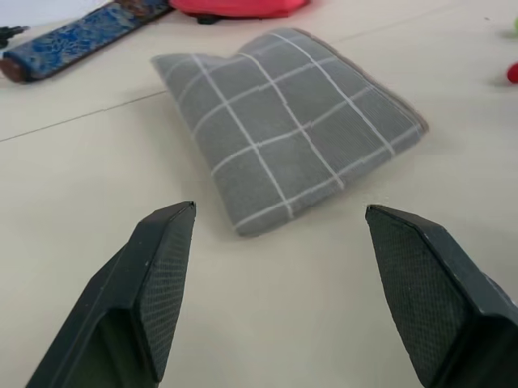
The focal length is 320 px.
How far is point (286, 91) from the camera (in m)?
0.215
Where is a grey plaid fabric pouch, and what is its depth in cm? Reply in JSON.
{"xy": [288, 123], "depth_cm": 20.4}
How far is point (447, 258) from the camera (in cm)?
6.5
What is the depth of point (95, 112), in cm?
30.3
